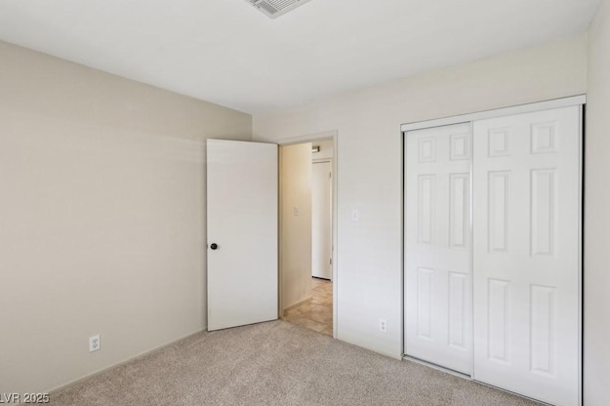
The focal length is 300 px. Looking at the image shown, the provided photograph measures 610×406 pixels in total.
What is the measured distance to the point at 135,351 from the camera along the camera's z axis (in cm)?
263

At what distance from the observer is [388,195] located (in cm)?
262

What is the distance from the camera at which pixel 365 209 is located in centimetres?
276

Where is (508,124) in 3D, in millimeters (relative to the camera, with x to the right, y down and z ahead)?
(1439, -556, 2092)

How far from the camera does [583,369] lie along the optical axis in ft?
6.12

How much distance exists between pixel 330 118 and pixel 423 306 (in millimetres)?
1942

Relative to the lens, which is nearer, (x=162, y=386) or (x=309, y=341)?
(x=162, y=386)

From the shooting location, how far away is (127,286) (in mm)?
2565

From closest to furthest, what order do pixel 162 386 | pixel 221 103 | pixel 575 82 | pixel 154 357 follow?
1. pixel 575 82
2. pixel 162 386
3. pixel 154 357
4. pixel 221 103

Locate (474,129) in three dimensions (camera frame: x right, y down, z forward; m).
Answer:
(1.27, -0.55, 2.22)

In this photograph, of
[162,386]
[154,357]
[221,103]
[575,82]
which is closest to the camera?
[575,82]

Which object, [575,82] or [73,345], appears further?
[73,345]

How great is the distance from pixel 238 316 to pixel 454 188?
2519mm

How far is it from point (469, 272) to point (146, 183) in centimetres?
282

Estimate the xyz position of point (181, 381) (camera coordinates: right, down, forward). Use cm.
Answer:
(-96, 137, 230)

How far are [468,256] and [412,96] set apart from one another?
1377mm

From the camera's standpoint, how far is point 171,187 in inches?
113

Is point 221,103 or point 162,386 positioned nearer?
point 162,386

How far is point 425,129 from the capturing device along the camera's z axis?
8.13 ft

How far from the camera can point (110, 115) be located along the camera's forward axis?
2449 mm

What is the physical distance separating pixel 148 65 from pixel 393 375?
3.10 metres

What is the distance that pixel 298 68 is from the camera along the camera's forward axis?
7.72 feet

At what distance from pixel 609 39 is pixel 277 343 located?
3120 mm
